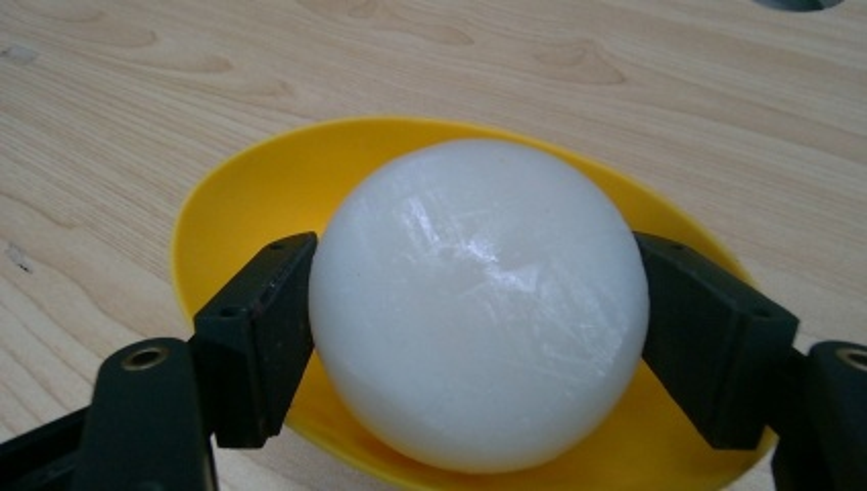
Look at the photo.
the white ball at 479,283 span across:
56 mm.
the white ball at 479,283 / the yellow chick-faced bowl at 268,197 distance:
69 mm.
